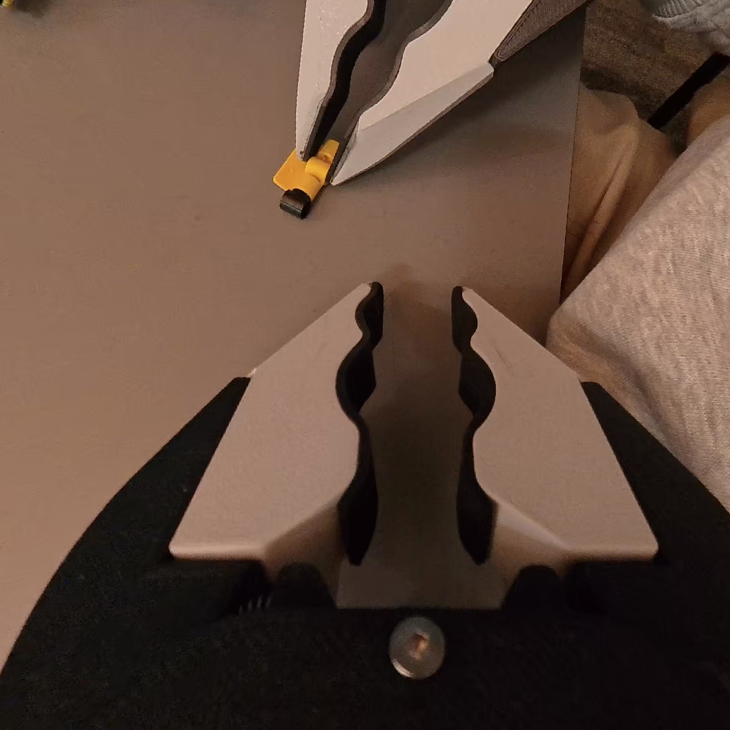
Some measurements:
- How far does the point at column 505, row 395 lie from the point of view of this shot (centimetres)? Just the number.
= 8.8
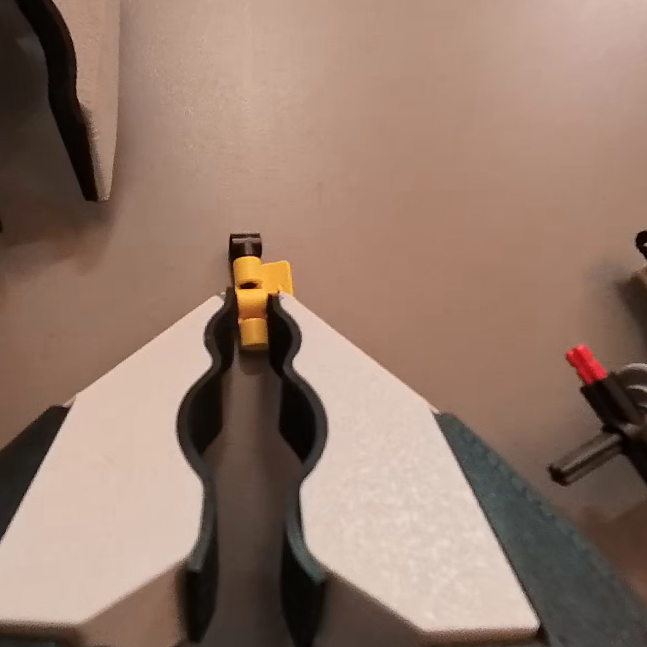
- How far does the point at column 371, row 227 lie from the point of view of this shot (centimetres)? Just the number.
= 17.2
